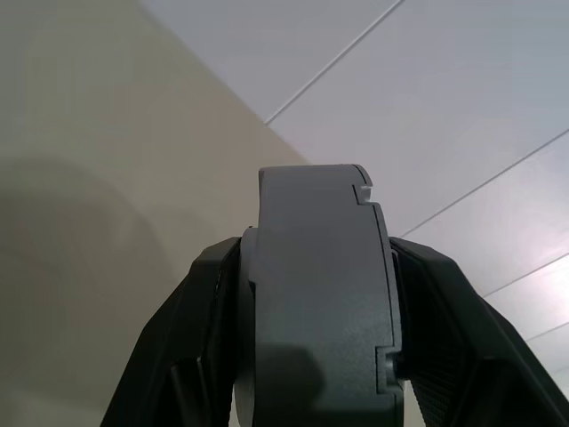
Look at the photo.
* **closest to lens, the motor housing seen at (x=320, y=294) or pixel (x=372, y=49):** the motor housing seen at (x=320, y=294)
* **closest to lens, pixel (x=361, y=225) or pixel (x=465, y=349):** pixel (x=465, y=349)
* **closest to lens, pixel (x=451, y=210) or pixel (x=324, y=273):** pixel (x=324, y=273)
